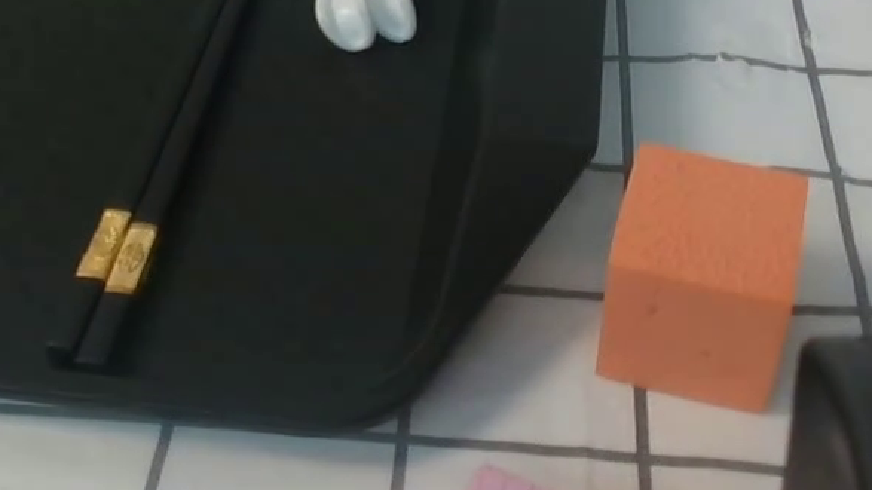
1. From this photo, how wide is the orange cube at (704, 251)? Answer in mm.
For the orange cube at (704, 251), the width is 35 mm.
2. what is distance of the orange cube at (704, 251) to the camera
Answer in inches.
The orange cube at (704, 251) lies at roughly 10.5 in from the camera.
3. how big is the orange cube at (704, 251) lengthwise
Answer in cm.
The longest measurement of the orange cube at (704, 251) is around 4.9 cm.
